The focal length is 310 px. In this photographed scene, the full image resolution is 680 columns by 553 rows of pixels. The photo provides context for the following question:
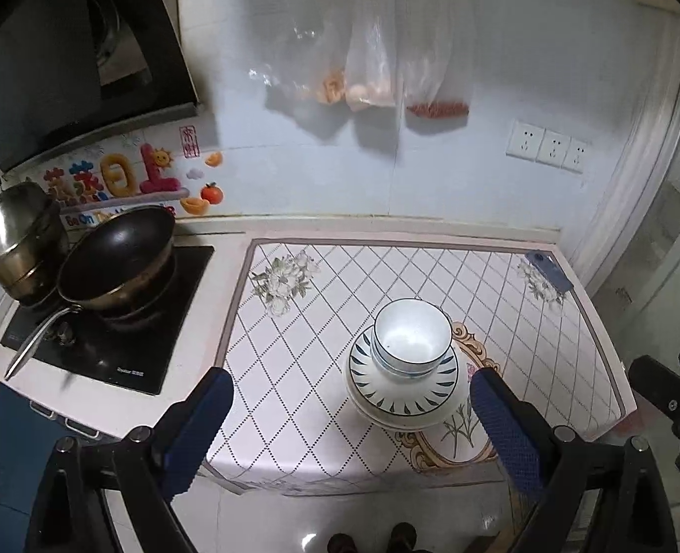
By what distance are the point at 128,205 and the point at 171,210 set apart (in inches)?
5.56

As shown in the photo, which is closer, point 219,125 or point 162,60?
point 162,60

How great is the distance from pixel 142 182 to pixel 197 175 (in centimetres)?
16.9

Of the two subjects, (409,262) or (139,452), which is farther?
(409,262)

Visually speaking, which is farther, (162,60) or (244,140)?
(244,140)

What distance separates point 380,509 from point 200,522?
69.5 centimetres

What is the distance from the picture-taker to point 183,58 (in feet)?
1.17

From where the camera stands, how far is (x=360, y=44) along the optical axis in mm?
381

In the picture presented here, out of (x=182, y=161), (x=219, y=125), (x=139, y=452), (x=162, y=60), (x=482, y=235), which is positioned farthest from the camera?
(x=482, y=235)

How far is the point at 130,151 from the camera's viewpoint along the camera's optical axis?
1.881ft

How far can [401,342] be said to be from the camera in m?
0.45

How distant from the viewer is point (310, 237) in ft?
2.41

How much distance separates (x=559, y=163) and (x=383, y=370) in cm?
65.5

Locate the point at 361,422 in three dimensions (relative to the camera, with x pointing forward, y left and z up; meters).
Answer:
(0.428, -0.032, -0.222)

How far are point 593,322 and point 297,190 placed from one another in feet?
2.58

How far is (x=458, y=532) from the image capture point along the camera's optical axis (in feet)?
2.55

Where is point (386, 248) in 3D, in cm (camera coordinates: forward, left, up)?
(71.4, -10.8, 6.6)

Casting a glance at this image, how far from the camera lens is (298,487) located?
1.487 feet

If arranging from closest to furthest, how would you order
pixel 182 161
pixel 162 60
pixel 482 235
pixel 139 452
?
1. pixel 139 452
2. pixel 162 60
3. pixel 182 161
4. pixel 482 235

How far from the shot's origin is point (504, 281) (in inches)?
25.30

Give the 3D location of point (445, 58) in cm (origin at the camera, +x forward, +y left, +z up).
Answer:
(41.0, -18.0, 38.3)

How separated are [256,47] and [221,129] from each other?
0.641 feet

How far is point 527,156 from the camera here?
0.58 meters
